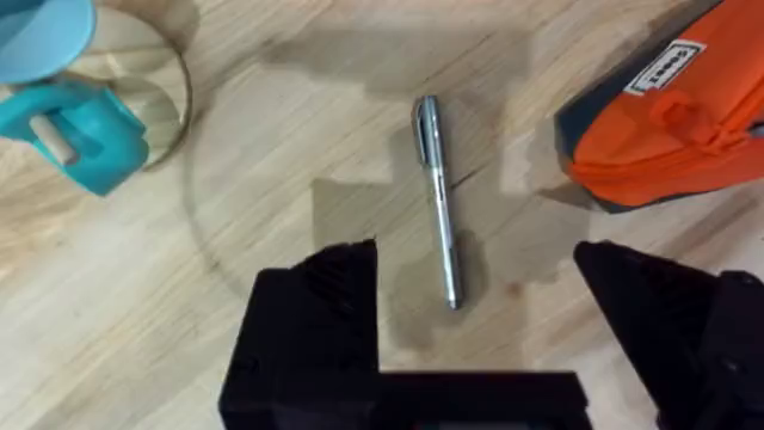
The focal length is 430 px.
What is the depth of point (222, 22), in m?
0.269
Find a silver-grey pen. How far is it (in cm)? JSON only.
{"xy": [425, 109], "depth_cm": 27.0}
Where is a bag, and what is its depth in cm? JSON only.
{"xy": [670, 145], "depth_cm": 20.7}
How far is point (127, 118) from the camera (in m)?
0.215
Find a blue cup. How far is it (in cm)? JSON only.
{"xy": [102, 130], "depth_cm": 20.2}
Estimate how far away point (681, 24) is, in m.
0.271
